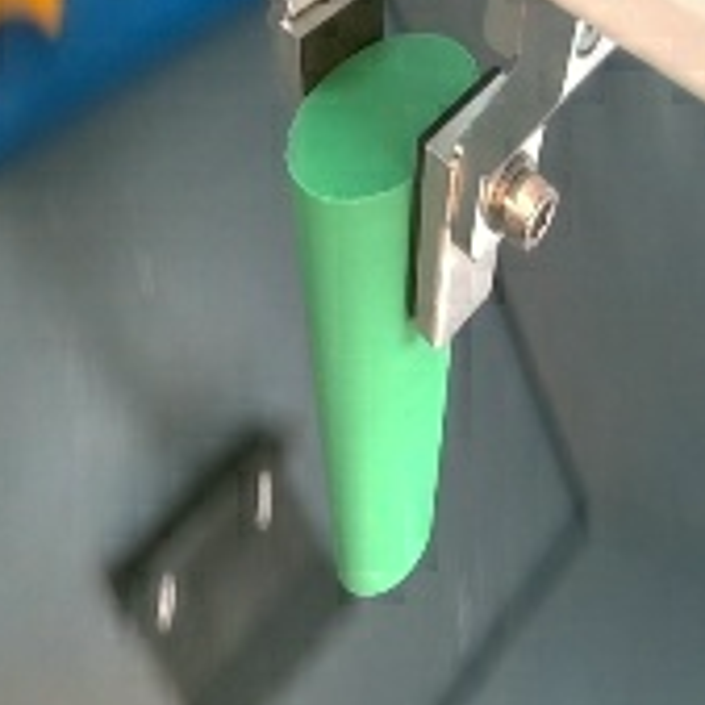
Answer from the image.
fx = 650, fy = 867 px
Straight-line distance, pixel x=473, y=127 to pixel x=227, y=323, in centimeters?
32.6 cm

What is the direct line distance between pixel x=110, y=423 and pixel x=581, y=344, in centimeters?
35.3 cm

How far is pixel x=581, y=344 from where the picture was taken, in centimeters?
51.6 cm

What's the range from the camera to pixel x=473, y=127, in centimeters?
11.4 cm

